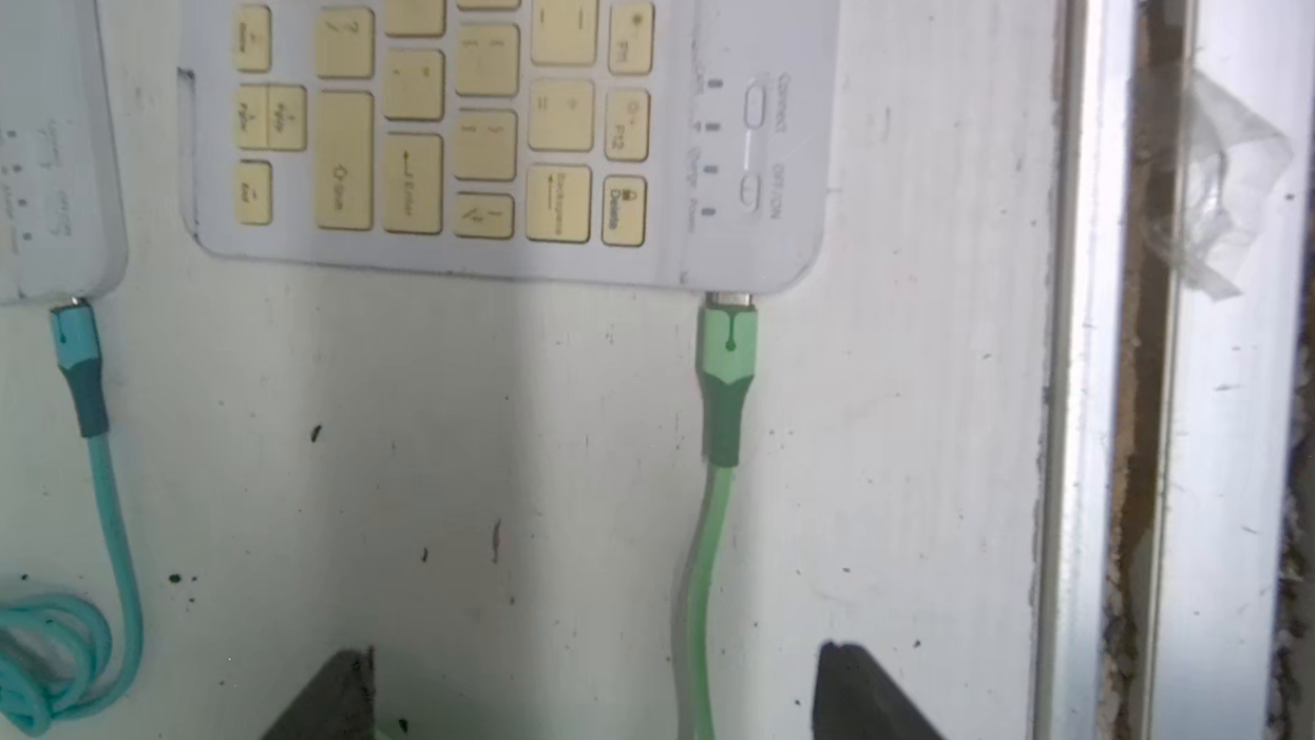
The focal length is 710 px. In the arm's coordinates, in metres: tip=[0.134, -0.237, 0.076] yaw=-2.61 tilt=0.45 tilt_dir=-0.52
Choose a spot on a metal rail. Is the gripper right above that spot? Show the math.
Metal rail: pixel (1249, 316)
Going straight down, the gripper lands at: (673, 496)
Gap right in the picture ≈ 0.109 m
Gap up in the picture ≈ 0.041 m
Picture right, in the arm's axes = (cos(yaw), sin(yaw)) = (cos(-2.61), sin(-2.61)) = (-0.862, -0.507)
Picture up, in the arm's axes = (-sin(yaw), cos(yaw)) = (0.507, -0.862)
Move = gap right * picture right + gap up * picture up = 0.109 * (-0.862, -0.507) + 0.041 * (0.507, -0.862) = (-0.073, -0.091) m
Target = tip + move = (0.134, -0.237) + (-0.073, -0.091) = (0.061, -0.328) m
Distance to move = sqrt((-0.073)^2 + (-0.091)^2) = 0.117 m
Lined up (within 0.02 m)? 0.117 >= 0.02, so no
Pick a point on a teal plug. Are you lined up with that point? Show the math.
Teal plug: pixel (80, 359)
Going straight down, the gripper lands at: (673, 496)
Gap right in the picture ≈ -0.152 m
Gap up in the picture ≈ 0.024 m
Picture right, in the arm's axes = (cos(yaw), sin(yaw)) = (cos(-2.61), sin(-2.61)) = (-0.862, -0.507)
Picture up, in the arm's axes = (-sin(yaw), cos(yaw)) = (0.507, -0.862)
Move = gap right * picture right + gap up * picture up = -0.152 * (-0.862, -0.507) + 0.024 * (0.507, -0.862) = (0.143, 0.056) m
Target = tip + move = (0.134, -0.237) + (0.143, 0.056) = (0.277, -0.181) m
Distance to move = sqrt(0.143^2 + 0.056^2) = 0.154 m
Lined up (within 0.02 m)? 0.154 >= 0.02, so no
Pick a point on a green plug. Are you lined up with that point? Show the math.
Green plug: pixel (728, 359)
Going straight down, the gripper lands at: (673, 496)
Gap right in the picture ≈ 0.012 m
Gap up in the picture ≈ 0.031 m
Picture right, in the arm's axes = (cos(yaw), sin(yaw)) = (cos(-2.61), sin(-2.61)) = (-0.862, -0.507)
Picture up, in the arm's axes = (-sin(yaw), cos(yaw)) = (0.507, -0.862)
Move = gap right * picture right + gap up * picture up = 0.012 * (-0.862, -0.507) + 0.031 * (0.507, -0.862) = (0.005, -0.033) m
Target = tip + move = (0.134, -0.237) + (0.005, -0.033) = (0.139, -0.270) m
Distance to move = sqrt(0.005^2 + (-0.033)^2) = 0.033 m
Lined up (within 0.02 m)? 0.033 >= 0.02, so no
